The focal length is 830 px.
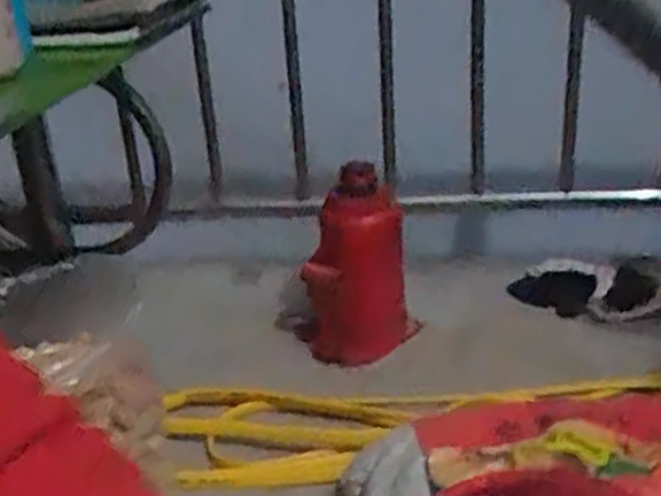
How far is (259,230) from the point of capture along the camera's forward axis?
1.170 m

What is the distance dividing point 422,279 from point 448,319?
0.086m

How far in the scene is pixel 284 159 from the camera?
124.6cm

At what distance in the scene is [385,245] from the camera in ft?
3.427

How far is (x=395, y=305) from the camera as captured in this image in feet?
3.460

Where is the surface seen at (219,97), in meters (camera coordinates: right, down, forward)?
(-0.190, -0.258, 1.416)

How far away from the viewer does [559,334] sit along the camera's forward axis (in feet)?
3.711

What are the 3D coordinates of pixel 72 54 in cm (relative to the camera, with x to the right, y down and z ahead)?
(-27.3, -20.5, 87.2)

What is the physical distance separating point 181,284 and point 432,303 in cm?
37.3

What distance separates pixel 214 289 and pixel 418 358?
0.309 metres

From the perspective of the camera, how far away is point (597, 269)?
1.097m

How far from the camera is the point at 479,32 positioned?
101.8 centimetres

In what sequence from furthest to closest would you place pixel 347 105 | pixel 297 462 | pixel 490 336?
pixel 490 336 → pixel 347 105 → pixel 297 462

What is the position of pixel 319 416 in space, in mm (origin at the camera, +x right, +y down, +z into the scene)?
(-12, 185, 913)

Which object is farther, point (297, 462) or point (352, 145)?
point (352, 145)

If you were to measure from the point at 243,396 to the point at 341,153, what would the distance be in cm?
35.0

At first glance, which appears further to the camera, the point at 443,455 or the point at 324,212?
the point at 324,212

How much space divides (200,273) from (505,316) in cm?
44.0

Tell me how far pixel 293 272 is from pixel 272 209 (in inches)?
4.12

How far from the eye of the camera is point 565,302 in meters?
1.104

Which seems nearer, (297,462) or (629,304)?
(297,462)

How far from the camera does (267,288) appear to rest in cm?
116.2

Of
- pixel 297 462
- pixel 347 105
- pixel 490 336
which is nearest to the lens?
pixel 297 462
